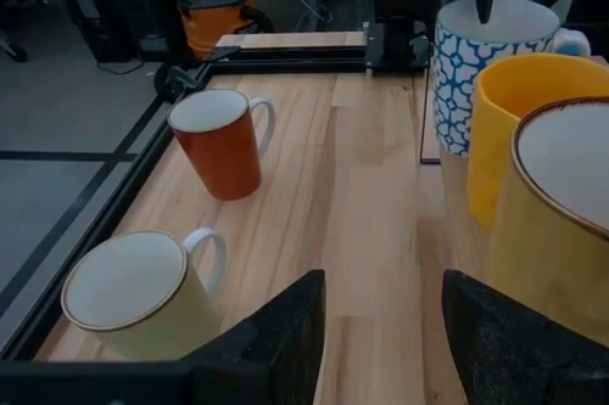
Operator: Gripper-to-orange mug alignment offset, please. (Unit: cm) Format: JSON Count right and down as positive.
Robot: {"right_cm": -18.1, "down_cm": -1.2}
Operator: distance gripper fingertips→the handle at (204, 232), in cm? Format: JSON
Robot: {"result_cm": 29.4}
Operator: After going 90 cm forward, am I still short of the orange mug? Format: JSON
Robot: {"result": false}
